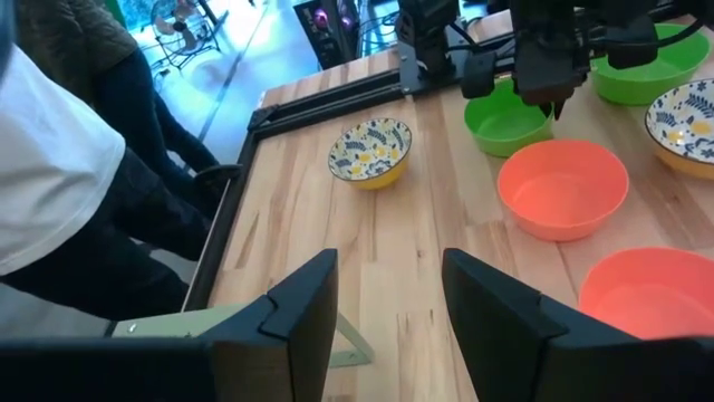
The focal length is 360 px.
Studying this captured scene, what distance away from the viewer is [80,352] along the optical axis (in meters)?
0.04

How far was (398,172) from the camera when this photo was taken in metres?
0.49

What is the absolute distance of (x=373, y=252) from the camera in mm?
455

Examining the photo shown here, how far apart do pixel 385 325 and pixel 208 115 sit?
3.02m

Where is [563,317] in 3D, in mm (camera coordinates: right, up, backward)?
(37, -20, -65)

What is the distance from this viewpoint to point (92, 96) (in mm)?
1314

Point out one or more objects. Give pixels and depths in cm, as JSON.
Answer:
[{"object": "green bowl", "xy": [504, 114], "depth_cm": 51.7}]

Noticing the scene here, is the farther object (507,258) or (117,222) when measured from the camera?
(117,222)

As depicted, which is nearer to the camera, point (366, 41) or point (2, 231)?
point (2, 231)

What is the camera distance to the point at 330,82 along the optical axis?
75.4 centimetres

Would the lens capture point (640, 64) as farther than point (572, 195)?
No

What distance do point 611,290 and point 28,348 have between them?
1.292 ft

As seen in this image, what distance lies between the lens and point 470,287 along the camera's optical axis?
85mm

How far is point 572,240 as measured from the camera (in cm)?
36.7

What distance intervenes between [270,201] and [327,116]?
200mm

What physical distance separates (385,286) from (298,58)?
9.767 ft

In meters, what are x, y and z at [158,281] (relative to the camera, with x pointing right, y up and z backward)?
(-0.499, -0.192, -0.891)

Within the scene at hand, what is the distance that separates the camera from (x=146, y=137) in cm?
145.6
